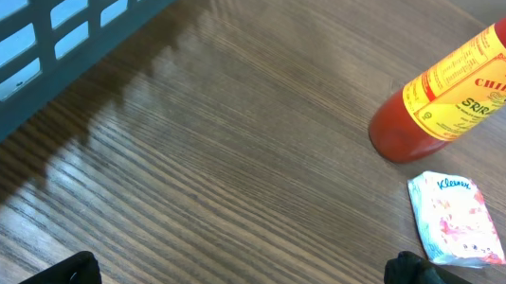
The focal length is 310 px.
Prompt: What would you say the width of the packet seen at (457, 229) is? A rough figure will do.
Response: Roughly 58 millimeters.

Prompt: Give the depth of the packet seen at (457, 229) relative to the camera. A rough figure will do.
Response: Around 236 millimeters.

